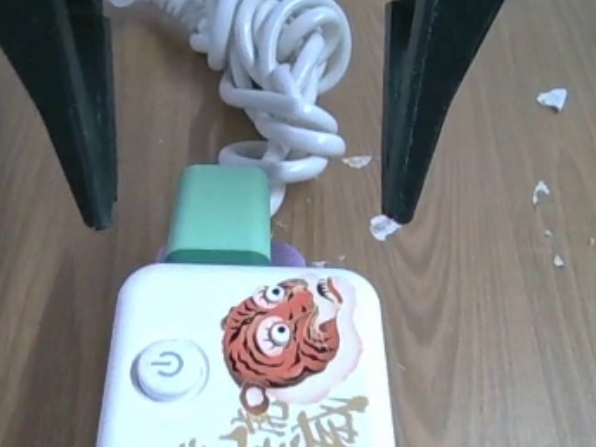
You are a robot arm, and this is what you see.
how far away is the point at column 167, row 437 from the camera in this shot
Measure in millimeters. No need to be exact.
120 mm

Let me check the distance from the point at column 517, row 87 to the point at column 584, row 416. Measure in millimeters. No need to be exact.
170 mm

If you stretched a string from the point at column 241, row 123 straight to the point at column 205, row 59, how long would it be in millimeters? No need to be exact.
45 mm

